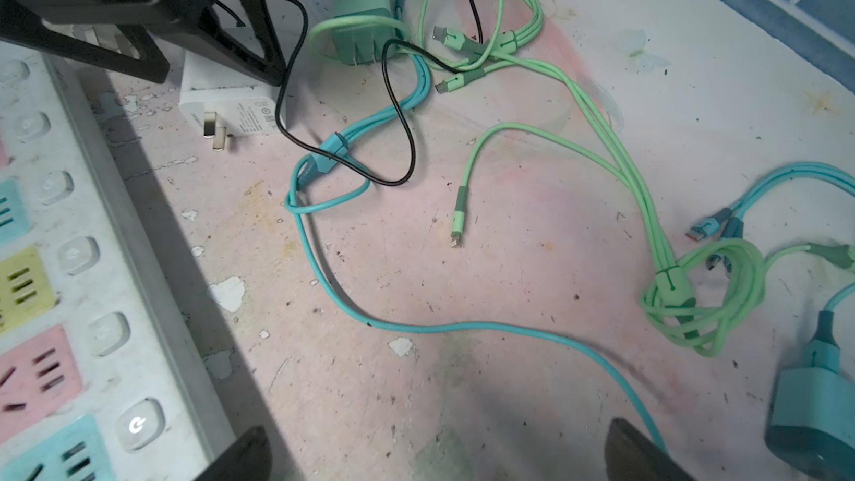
With the power strip near (x=92, y=423) as the reference, is the green adapter near (x=360, y=40) down or up on screen?
=> up
Relative to the power strip near (x=92, y=423), is the green adapter near (x=360, y=40) on the left or the right in the image?
=> right
In comparison to the power strip near (x=92, y=423), how is the green adapter near (x=360, y=40) placed relative to the camera: closer or farther?
=> farther
